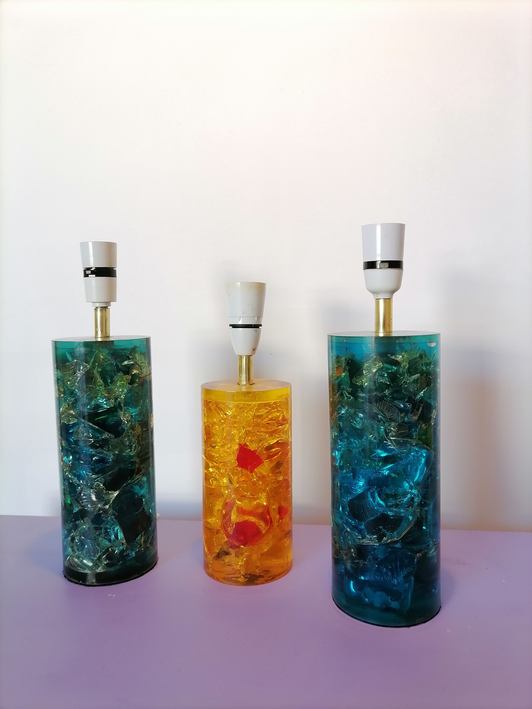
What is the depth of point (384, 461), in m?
0.452
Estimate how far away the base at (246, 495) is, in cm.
57.7
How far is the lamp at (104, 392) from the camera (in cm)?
57.6
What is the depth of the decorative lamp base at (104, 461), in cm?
58.1
